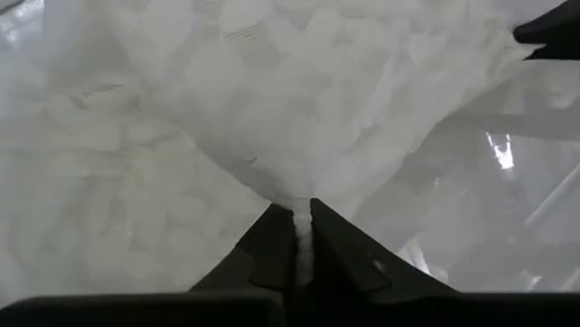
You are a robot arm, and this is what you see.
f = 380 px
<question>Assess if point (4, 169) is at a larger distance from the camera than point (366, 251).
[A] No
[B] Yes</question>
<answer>[B]</answer>
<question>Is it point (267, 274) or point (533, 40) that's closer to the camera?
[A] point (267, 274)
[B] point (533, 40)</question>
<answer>[A]</answer>
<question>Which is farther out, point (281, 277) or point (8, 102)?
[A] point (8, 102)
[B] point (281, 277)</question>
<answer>[A]</answer>
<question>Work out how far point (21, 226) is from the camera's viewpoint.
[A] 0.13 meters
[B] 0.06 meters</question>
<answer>[A]</answer>
